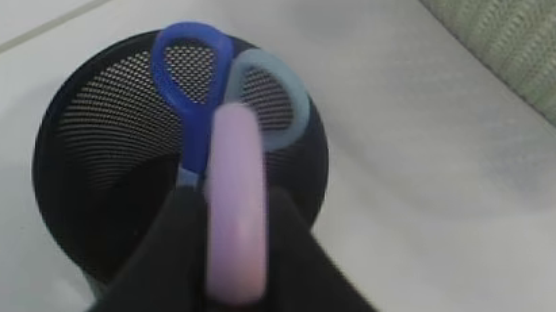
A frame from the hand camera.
Considering only the image's vertical axis, to reach the pink handle, which way does the scissors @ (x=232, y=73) need to move?
down
Where the pink handle is the reference, is the pen holder @ (x=108, y=141) right or left of it in the photo?
left
Left or right: which way does the pen holder @ (x=108, y=141) travel to reach the scissors in this shot?
right
